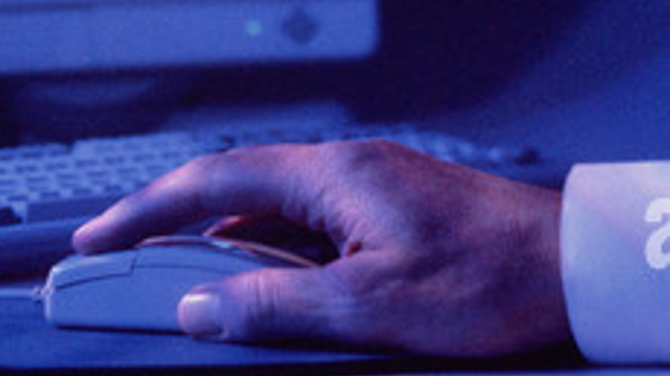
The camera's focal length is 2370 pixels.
- Tell me the distance from the viewpoint to the computer mouse at column 147, row 281. [m] Answer in JSON.
- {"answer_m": 0.852}
- Please report the distance between the lens and the mouse pad. [m] Answer in JSON.
- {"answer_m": 0.815}
- How much distance separates the camera from the point at column 406, row 211? [m] Answer in JSON.
- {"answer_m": 0.861}
- Report the depth value at the point at column 269, row 284. [m] Answer in JSON.
- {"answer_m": 0.830}
